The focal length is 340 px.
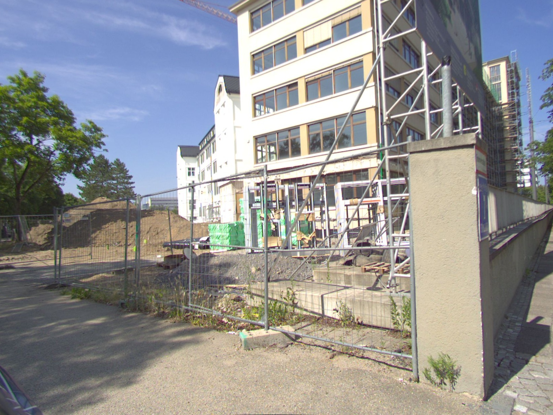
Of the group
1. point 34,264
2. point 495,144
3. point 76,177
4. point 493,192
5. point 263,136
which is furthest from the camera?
point 495,144

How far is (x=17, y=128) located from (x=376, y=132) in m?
23.4

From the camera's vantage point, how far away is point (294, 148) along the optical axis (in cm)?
3646

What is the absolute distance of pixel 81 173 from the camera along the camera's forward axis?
2215 centimetres

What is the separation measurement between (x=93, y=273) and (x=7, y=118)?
22.0m

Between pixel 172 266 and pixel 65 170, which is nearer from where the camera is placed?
pixel 172 266

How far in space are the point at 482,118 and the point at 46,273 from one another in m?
14.2

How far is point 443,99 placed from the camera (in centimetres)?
279

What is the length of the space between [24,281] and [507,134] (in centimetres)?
7449

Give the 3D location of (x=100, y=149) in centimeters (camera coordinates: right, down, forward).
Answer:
(-1273, -409, 2496)

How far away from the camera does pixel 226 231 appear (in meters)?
17.2

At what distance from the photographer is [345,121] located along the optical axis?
4.67m

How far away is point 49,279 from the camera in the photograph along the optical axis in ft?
33.8

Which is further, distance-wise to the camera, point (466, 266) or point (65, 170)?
point (65, 170)

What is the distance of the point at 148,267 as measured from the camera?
1231cm

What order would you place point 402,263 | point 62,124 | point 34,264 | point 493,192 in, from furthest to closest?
point 62,124, point 34,264, point 402,263, point 493,192

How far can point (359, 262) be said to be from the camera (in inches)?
284

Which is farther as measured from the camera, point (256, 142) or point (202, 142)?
point (202, 142)

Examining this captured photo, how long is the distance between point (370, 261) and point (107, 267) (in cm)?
1035

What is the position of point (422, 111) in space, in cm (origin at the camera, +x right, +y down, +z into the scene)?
(180, -115, 424)

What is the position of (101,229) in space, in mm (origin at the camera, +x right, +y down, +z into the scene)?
(-11746, 1449, 23086)

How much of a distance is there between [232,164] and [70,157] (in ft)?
76.4

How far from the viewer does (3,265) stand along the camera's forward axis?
47.9 ft
